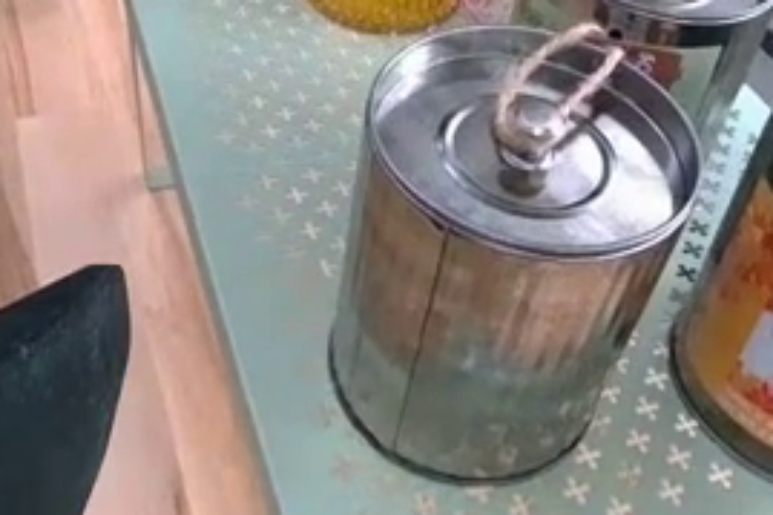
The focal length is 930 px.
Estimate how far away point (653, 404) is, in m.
0.262
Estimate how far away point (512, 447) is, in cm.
22.9
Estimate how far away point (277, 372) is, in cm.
25.5
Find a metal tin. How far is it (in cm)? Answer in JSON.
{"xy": [504, 257], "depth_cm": 18.4}
